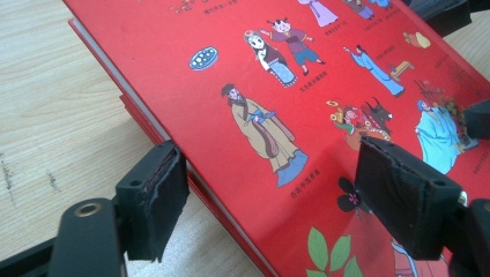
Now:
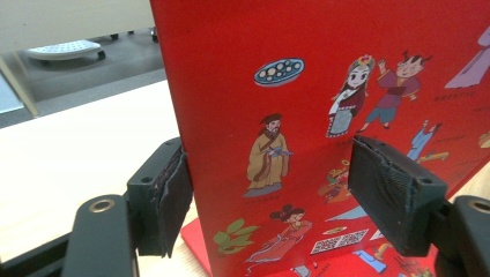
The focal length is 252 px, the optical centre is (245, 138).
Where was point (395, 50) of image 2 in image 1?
moved
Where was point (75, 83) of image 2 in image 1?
out of view
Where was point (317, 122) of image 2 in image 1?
moved
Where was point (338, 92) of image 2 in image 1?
moved
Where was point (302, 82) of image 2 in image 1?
moved
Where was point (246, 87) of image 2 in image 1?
moved
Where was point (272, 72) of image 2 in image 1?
moved
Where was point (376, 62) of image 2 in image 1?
moved
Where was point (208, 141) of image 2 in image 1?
moved
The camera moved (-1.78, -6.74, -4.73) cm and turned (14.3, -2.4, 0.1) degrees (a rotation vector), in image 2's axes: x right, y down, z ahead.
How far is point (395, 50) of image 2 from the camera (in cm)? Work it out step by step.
In image 1: it moved, so can't triangulate
Estimated depth ≈ 7.8 cm
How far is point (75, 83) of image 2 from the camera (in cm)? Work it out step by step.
In image 1: out of view, so can't triangulate
Estimated depth ≈ 149.4 cm
